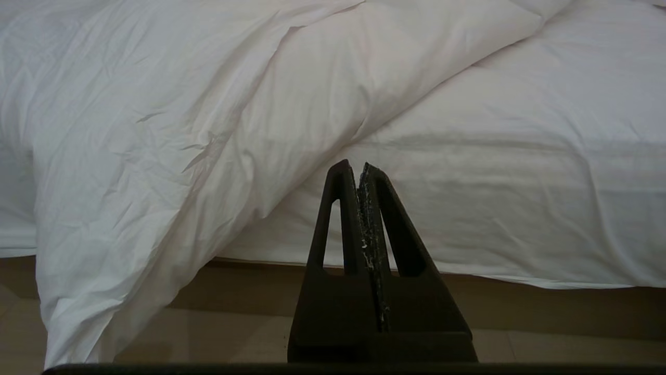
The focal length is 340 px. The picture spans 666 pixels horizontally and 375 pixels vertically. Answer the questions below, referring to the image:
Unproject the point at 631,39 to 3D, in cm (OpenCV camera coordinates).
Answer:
(50.0, -24.9, 56.1)

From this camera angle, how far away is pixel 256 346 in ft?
2.45

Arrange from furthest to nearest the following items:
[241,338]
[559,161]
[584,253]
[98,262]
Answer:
[241,338] > [584,253] > [559,161] > [98,262]

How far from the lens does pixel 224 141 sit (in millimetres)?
356

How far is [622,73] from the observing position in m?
0.46

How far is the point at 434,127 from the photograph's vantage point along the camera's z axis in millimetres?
397

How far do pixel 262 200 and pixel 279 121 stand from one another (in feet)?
0.31

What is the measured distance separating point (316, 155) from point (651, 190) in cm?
39.2

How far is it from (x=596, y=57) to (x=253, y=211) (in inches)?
21.60

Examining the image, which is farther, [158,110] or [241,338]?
[241,338]

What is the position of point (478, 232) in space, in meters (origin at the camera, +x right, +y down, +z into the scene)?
(0.196, 0.059, 0.454)

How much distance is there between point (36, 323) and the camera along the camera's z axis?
79.4 centimetres

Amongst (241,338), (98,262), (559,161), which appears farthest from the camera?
(241,338)

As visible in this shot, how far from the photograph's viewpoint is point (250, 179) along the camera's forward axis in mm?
380

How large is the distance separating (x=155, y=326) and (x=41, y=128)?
0.59 metres

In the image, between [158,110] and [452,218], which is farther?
[452,218]

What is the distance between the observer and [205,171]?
350 millimetres

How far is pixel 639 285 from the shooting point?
1.584ft

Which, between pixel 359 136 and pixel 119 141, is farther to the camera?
pixel 359 136

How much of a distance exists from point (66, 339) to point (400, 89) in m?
0.40

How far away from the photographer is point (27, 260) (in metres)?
0.72

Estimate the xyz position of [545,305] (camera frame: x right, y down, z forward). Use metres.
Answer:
(0.435, 0.239, 0.685)

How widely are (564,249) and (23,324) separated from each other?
1126 mm
